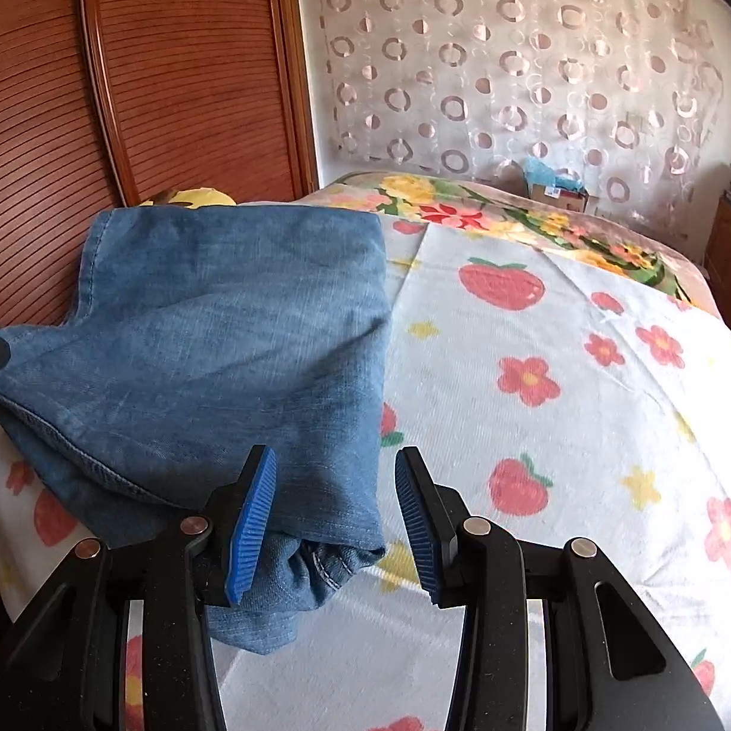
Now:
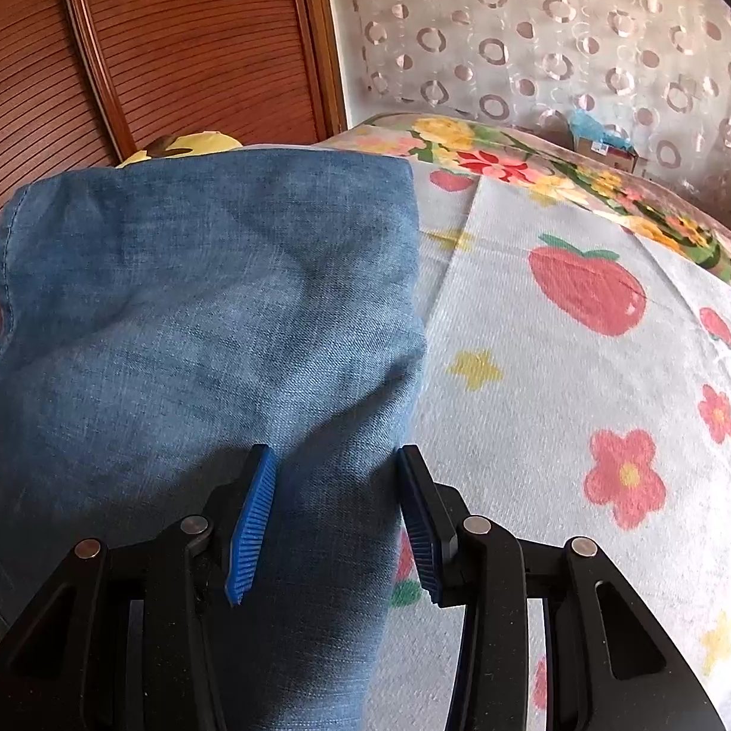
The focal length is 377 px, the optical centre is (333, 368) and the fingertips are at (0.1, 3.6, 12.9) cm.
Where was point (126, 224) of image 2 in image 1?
[199, 244]
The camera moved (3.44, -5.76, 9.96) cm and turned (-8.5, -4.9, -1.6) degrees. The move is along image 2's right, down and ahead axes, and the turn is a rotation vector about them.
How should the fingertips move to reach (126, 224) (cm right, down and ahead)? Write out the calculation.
Match in image 1: (199, 244)
Lens distortion: too large to triangulate
Depth ≈ 17.8 cm
Right of the camera ≈ -11.7 cm
Down from the camera ≈ -8.1 cm
From the fingertips = (right, down, depth) - fingertips = (-11.7, -8.1, 17.8) - (0.1, 3.6, 12.9) = (-11.8, -11.7, 4.9) cm
Between the fingers? no
